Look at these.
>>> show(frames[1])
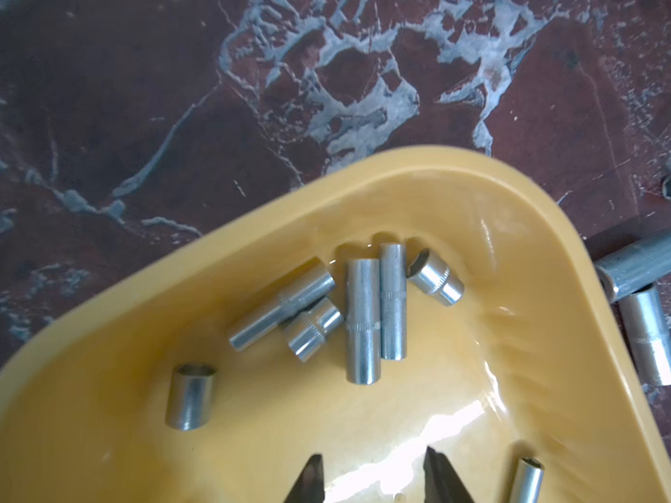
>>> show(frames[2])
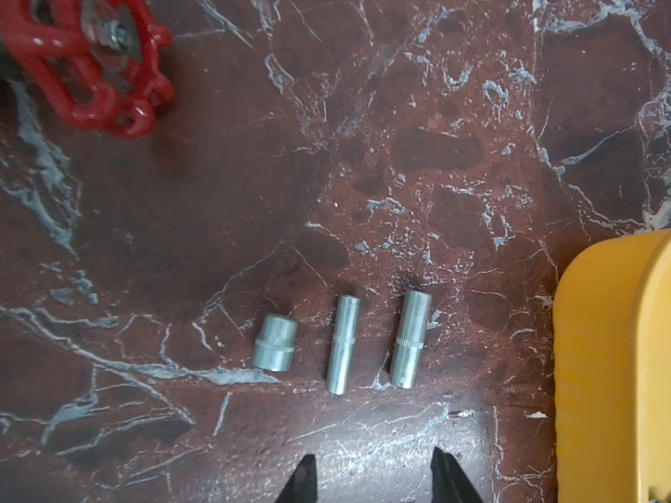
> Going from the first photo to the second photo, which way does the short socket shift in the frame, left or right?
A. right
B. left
B. left
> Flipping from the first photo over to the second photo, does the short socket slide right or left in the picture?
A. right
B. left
B. left
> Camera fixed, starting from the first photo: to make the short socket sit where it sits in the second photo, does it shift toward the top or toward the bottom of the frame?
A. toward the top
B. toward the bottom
B. toward the bottom
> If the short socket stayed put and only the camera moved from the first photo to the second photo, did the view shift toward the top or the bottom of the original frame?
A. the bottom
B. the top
B. the top
